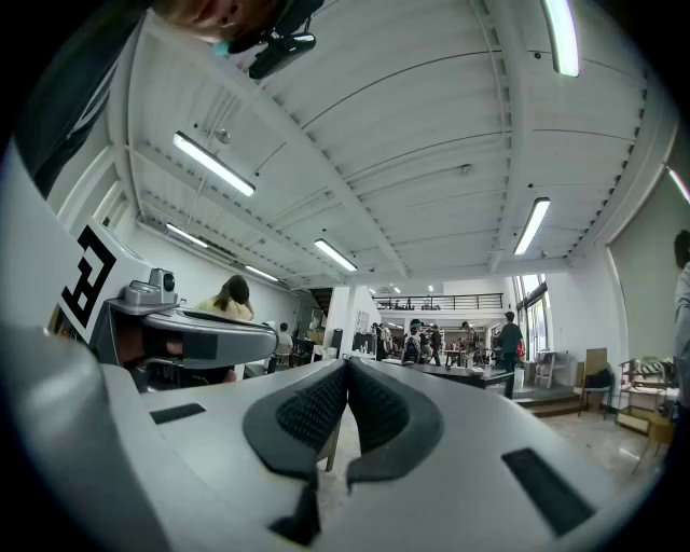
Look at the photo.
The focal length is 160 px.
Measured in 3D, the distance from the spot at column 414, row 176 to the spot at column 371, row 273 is 11 ft.
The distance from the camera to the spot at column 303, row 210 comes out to 9 ft.
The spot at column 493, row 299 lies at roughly 13 ft from the camera.
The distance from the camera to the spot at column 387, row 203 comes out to 7 ft.
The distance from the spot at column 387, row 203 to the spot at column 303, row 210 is 5 ft.
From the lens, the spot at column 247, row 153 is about 5 ft away.
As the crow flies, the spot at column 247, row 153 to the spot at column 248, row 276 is 14 ft.
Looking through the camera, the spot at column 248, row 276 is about 17 ft away.
